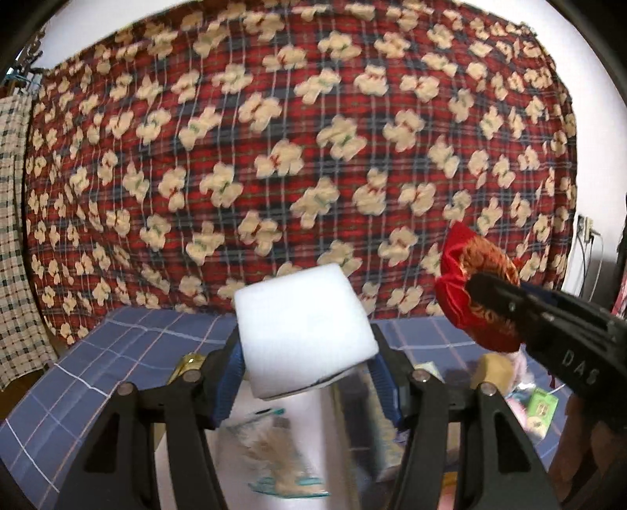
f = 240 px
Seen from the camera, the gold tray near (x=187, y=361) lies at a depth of 26.5 cm.
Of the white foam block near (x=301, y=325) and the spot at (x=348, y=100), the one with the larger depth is the spot at (x=348, y=100).
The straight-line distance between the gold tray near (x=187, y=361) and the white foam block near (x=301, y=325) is 24.3 cm.
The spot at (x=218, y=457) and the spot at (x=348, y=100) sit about 50.3 cm from each other.
